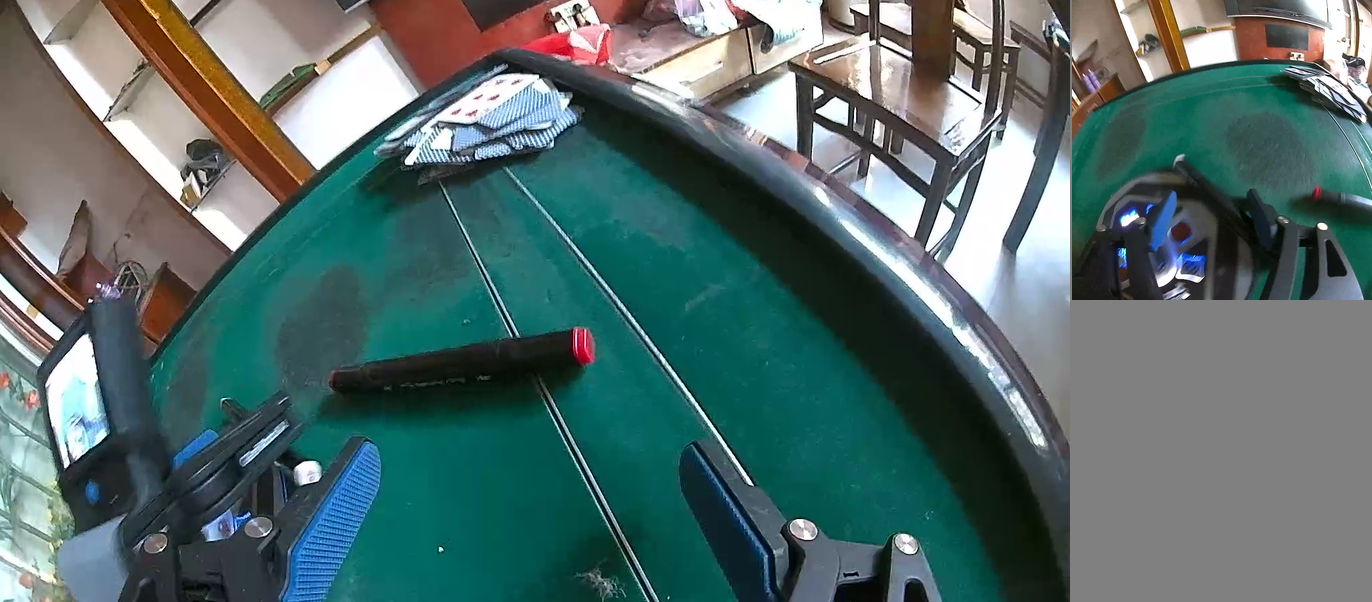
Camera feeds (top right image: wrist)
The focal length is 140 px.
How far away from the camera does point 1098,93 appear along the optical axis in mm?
810

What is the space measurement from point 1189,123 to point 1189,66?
1.236 metres

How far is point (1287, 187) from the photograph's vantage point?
12.7 cm

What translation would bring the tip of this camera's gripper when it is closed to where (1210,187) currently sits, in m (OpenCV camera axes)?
(-0.001, -0.003, 0.004)

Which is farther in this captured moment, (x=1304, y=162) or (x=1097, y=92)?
(x=1097, y=92)

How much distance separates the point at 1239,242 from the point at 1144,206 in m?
0.105

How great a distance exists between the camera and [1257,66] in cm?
31.7

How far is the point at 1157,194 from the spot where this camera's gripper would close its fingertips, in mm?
61

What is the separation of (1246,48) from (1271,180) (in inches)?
54.76

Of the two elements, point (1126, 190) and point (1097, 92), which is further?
point (1097, 92)

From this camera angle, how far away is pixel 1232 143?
16.9cm

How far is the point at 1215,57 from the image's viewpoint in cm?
113.6

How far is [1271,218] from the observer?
77 millimetres

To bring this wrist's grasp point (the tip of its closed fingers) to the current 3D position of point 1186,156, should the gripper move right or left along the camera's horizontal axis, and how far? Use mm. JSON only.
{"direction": "left", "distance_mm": 33}

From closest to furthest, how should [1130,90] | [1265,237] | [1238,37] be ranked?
1. [1265,237]
2. [1130,90]
3. [1238,37]

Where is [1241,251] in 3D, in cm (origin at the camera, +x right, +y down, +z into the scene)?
(1.8, 8.4, 9.5)

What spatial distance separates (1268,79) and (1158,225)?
306 mm

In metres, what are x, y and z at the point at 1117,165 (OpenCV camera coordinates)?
(-0.159, 0.022, 0.173)

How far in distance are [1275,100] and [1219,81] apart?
0.133 metres

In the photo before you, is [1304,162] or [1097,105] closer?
[1304,162]

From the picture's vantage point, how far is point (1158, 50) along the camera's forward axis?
0.923 meters

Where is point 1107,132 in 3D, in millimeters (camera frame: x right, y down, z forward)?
(-254, -44, 241)

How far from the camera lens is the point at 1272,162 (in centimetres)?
14.6

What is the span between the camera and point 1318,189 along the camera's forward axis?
0.350 ft

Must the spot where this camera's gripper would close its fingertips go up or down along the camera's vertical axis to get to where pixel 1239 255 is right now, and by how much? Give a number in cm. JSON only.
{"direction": "down", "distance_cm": 4.8}

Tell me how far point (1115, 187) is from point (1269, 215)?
0.188 m

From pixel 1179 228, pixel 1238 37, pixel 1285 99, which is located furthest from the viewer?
pixel 1238 37
